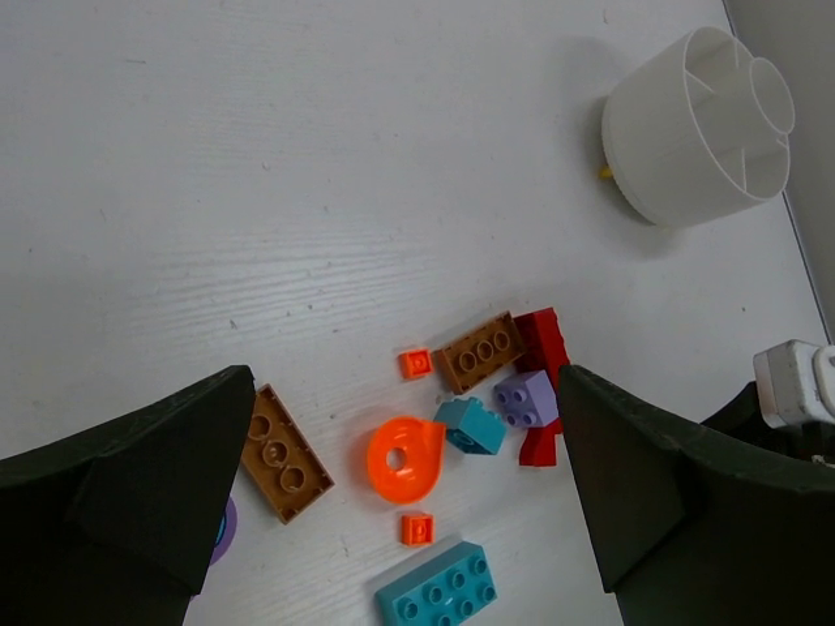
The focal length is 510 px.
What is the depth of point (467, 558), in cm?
29.2
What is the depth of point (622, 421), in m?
0.10
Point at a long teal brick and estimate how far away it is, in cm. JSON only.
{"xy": [436, 588], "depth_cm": 27.5}
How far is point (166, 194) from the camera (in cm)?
26.2
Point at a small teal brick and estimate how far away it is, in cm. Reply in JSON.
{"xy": [470, 425], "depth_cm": 29.4}
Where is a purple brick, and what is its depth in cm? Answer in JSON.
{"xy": [527, 398], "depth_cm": 32.3}
